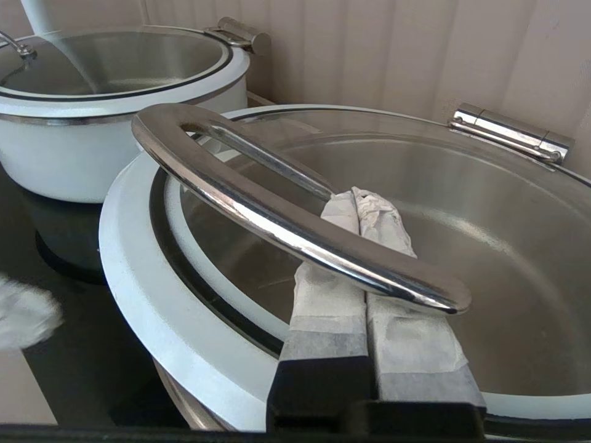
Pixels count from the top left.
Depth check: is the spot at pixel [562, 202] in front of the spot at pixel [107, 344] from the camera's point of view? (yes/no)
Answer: Yes
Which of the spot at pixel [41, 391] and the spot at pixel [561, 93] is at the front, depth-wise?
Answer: The spot at pixel [41, 391]
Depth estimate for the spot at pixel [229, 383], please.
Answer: Roughly 11.1 cm
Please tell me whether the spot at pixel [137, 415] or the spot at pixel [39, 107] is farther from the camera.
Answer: The spot at pixel [39, 107]
